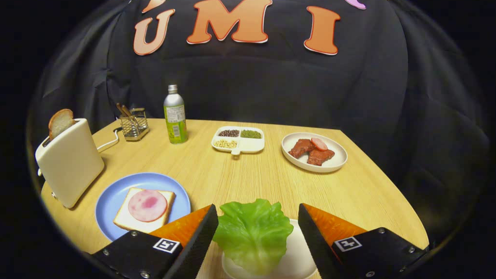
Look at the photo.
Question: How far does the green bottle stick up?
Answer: Approximately 19.5 centimeters.

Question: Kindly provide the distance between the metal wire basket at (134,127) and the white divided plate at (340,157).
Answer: Approximately 69.7 centimeters.

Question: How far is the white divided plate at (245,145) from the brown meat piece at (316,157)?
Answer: Approximately 21.3 centimeters.

